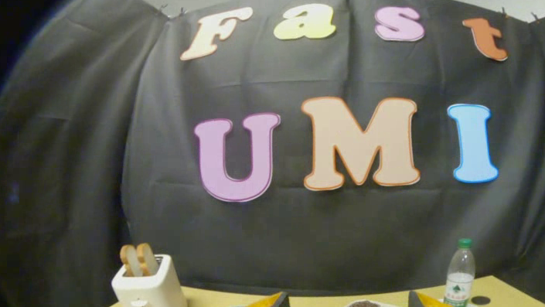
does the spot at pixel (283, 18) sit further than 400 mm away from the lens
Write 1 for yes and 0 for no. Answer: 1
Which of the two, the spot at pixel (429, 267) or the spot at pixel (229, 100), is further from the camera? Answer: The spot at pixel (229, 100).
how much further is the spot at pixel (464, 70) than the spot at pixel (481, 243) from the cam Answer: 143 mm.
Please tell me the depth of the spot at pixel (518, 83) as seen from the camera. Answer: 636 mm.
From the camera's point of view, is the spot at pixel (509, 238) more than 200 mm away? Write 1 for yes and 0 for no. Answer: 1
